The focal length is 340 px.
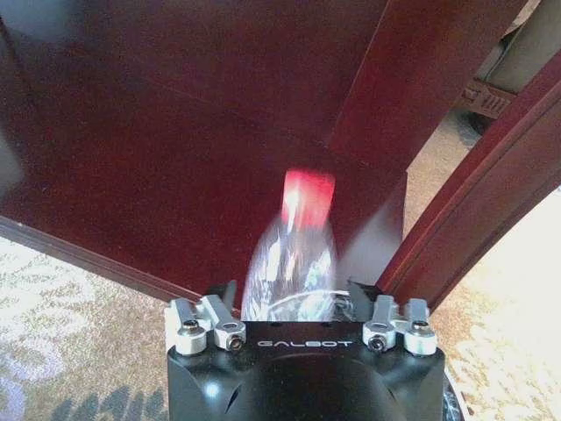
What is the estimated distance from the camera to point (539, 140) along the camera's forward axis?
0.271m

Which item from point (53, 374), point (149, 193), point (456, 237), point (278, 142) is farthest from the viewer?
point (278, 142)

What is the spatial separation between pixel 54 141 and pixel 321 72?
0.522m

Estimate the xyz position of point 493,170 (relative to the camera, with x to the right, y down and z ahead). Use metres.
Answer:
(0.190, -0.037, 0.299)

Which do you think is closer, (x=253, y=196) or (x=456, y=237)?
(x=456, y=237)

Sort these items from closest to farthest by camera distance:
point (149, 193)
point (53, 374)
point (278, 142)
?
point (53, 374), point (149, 193), point (278, 142)

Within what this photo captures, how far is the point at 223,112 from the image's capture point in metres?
0.782

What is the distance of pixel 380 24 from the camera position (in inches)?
22.70

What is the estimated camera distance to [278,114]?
2.488 ft

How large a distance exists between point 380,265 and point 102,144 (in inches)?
22.57

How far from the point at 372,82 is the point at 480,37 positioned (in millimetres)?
184

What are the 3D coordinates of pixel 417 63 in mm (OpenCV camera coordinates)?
(251, -267, 609)

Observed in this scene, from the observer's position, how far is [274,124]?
0.780 meters

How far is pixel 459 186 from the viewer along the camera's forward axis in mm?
324

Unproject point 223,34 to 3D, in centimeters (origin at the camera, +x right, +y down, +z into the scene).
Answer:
(-10.5, -34.8, 66.5)

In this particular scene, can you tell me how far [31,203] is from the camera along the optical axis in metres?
0.546

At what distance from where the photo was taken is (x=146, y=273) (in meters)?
0.519

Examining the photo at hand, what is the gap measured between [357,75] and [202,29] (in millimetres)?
316

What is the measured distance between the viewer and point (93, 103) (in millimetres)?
718

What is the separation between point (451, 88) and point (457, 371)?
51.4cm

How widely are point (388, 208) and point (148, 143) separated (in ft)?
1.669

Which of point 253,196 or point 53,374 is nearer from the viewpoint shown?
point 53,374

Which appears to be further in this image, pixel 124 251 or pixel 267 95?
pixel 267 95
